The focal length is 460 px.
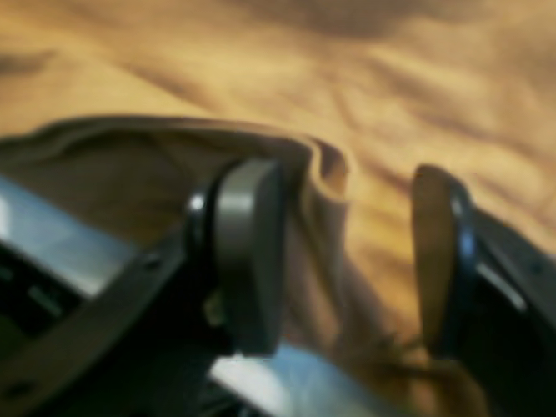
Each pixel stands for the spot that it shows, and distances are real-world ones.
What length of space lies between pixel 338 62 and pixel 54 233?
0.376 feet

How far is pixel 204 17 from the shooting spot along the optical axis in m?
0.159

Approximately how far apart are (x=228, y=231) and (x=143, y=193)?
69 millimetres

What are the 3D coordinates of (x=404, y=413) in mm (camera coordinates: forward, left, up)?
(131, -38, -62)

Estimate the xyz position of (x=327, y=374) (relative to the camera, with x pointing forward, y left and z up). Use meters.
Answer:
(0.141, -0.016, -0.052)

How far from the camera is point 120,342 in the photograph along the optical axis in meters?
0.066

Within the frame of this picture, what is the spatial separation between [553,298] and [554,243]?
0.066 metres

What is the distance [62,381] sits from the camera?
0.057 metres

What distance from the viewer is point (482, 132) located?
13.6 cm

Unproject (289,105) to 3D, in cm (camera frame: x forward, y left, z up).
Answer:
(14.6, -0.4, 3.2)

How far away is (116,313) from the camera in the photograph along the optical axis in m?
0.072

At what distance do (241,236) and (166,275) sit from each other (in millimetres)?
14

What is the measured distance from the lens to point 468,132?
137mm

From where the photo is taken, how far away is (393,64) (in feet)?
0.478

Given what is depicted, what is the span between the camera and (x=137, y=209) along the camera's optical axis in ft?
0.480

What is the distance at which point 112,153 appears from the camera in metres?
0.146

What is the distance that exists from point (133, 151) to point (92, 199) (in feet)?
0.065
